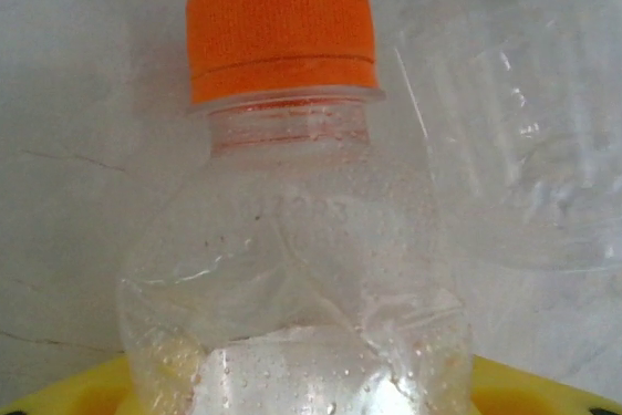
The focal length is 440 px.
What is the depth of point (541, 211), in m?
0.163
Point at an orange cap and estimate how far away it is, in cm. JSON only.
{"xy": [272, 27], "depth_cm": 6.4}
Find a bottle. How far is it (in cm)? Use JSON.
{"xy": [294, 331], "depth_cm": 5.4}
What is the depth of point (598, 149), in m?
0.180
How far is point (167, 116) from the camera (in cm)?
8.6
